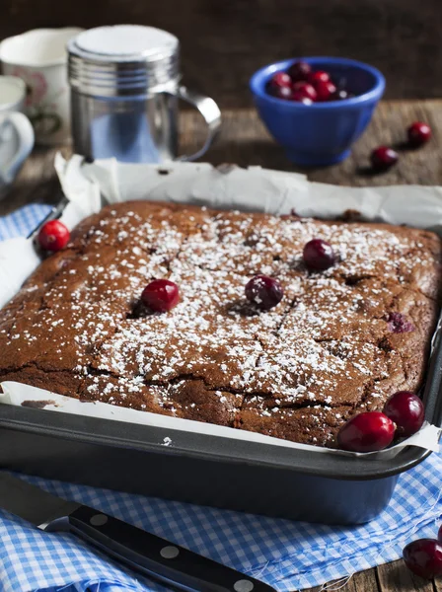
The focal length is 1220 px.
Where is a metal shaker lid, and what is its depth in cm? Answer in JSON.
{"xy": [123, 60], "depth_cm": 72.9}
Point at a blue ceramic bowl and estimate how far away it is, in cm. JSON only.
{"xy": [320, 118], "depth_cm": 75.1}
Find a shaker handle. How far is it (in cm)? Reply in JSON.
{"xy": [206, 113], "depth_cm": 75.0}
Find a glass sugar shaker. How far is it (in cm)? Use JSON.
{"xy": [130, 94], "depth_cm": 74.0}
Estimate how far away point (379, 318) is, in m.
0.59
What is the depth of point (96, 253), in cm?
63.8
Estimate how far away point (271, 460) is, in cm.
51.2
